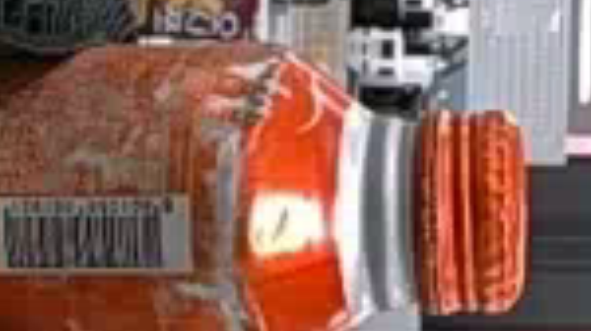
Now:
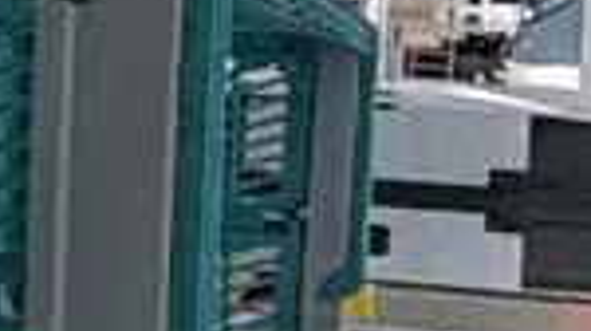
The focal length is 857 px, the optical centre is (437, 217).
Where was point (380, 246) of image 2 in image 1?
hidden
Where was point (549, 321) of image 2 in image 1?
out of view
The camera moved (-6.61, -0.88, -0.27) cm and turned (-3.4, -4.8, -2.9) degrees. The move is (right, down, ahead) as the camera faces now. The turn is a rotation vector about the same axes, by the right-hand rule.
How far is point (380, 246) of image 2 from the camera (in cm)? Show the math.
Match in image 1: hidden, so can't triangulate
Estimated depth ≈ 180.8 cm
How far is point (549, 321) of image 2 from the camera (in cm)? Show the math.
Match in image 1: out of view, so can't triangulate
Estimated depth ≈ 228.0 cm
